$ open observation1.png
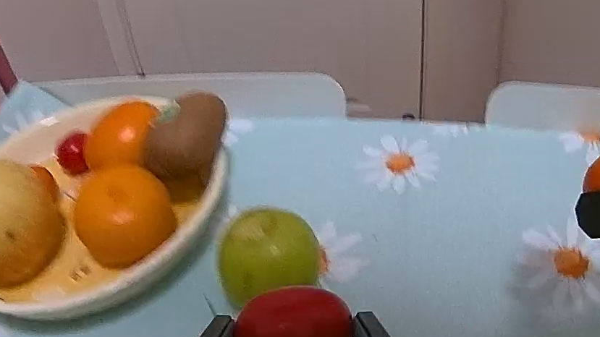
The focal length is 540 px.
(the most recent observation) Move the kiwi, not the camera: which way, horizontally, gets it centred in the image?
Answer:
right
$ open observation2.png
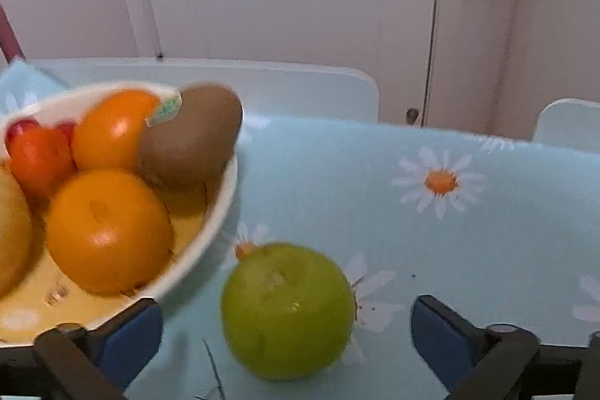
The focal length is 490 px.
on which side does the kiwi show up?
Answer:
left
